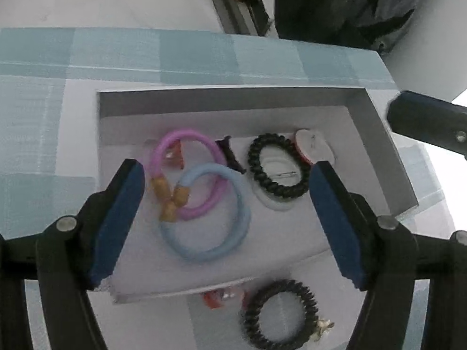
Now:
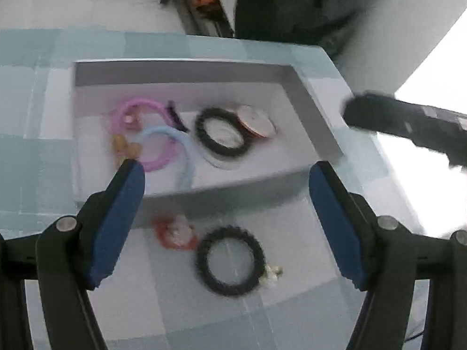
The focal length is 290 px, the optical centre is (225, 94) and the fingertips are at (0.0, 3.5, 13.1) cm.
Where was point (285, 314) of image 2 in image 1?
out of view
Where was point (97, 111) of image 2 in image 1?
[130, 140]
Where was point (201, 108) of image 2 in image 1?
[254, 134]
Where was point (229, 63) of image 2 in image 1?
[288, 88]
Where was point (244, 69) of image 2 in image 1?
[305, 93]
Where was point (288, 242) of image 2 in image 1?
[344, 297]
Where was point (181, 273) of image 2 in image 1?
[227, 335]
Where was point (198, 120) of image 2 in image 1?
[250, 150]
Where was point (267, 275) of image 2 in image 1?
[319, 331]
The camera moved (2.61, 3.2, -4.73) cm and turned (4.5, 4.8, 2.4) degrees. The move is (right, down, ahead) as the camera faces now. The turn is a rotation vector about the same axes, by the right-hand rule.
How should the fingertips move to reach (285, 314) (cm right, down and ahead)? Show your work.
Match in image 1: out of view, so can't triangulate
Depth by eye ≈ 16.1 cm
Right of the camera ≈ 4.4 cm
Down from the camera ≈ 15.9 cm
Offset = (right, down, depth) − fingertips = (4.4, 15.9, 16.1) − (0.0, 3.5, 13.1) = (4.4, 12.4, 3.0) cm
Would closing now pinch that exact spot? no
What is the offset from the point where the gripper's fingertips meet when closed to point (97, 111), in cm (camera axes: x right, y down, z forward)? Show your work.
Match in image 1: (130, 140)
Lens distortion: small
Without the rotation = (130, 140) rotated by (-4.5, -4.8, -2.4) degrees = (103, 170)
Parallax in y = 170 − 111 = 59 px
Pixels from centre = 170 − 94 = 76 px
Depth = (focal length × move down − pixels from centre × move ahead) / parallax = (290 × 3.2 − 76 × (-4.73)) / 59 = (928 − (-359.48)) / 59 = 1287.48 / 59 = 21.8 cm
Right of the camera ≈ -10.4 cm
Down from the camera ≈ 1.4 cm
Offset = (right, down, depth) − fingertips = (-10.4, 1.4, 21.8) − (0.0, 3.5, 13.1) = (-10.4, -2.1, 8.7) cm
Would closing now pinch that exact spot? no
